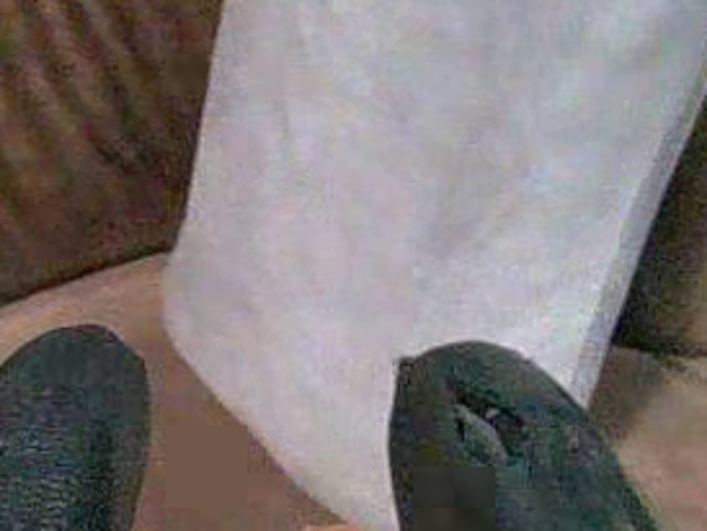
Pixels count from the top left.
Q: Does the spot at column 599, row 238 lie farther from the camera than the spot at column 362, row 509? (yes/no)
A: no
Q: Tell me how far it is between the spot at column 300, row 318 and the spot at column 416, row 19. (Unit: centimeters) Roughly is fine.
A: 15cm
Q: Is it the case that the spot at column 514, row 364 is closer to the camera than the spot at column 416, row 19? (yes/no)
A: yes
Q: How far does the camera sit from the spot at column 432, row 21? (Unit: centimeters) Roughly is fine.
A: 39cm
